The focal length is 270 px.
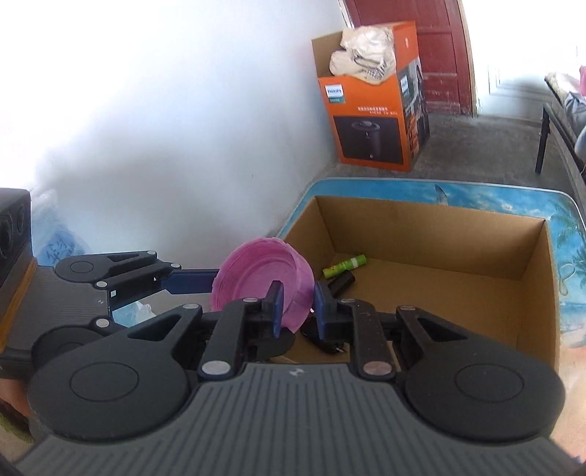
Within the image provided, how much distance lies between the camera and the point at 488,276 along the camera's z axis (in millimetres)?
305

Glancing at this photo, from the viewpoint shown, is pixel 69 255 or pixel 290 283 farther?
pixel 69 255

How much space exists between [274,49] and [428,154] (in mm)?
977

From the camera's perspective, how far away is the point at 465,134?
1402 millimetres

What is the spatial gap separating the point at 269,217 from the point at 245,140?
36.8 centimetres

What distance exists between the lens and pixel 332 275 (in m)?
0.40

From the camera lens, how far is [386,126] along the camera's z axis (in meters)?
1.21

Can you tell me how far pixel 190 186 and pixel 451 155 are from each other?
4.311ft

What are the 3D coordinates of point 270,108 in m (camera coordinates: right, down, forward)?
(-0.113, -0.518, 1.142)

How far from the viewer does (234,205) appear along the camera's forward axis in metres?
1.08

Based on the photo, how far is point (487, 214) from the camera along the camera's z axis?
0.829 feet

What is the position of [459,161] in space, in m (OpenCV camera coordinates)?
(0.866, -0.335, 1.246)

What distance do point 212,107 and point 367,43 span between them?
2.708ft

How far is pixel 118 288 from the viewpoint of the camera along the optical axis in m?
0.14

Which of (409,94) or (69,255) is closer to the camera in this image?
(69,255)

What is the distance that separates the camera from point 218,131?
3.117 ft

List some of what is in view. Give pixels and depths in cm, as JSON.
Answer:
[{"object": "small green tube", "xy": [344, 266], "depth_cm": 39.5}, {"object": "desk", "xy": [476, 189], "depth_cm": 44.6}]

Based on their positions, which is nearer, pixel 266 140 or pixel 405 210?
pixel 405 210
